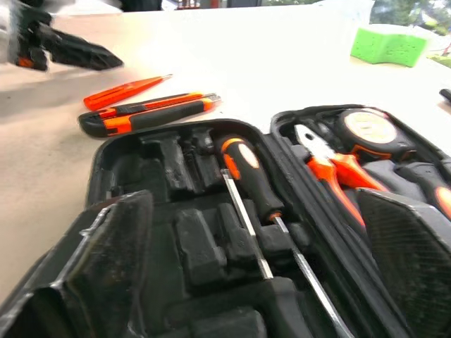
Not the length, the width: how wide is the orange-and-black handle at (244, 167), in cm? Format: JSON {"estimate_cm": 2.2}
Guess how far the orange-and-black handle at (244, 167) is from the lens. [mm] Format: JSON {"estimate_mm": 217}
